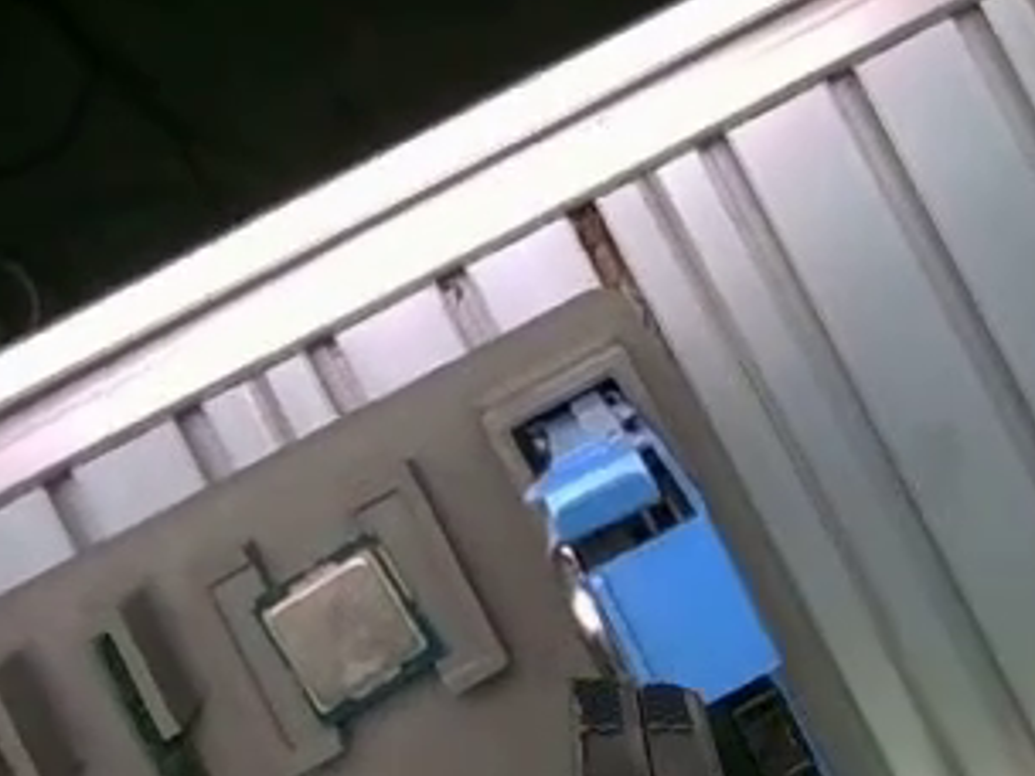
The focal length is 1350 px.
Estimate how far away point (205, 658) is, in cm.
35.0
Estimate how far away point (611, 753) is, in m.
0.136
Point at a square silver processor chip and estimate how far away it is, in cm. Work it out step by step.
Position in the image: (348, 631)
Endpoints: (310, 574), (383, 689)
Size in the image = sqrt((383 - 310)^2 + (689 - 574)^2) = 136 px
Physical size: about 3.5 cm
Depth = focal length * physical size / size in the image = 1350 * 3.5 / 136 = 34.7 cm
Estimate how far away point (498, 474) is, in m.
0.356
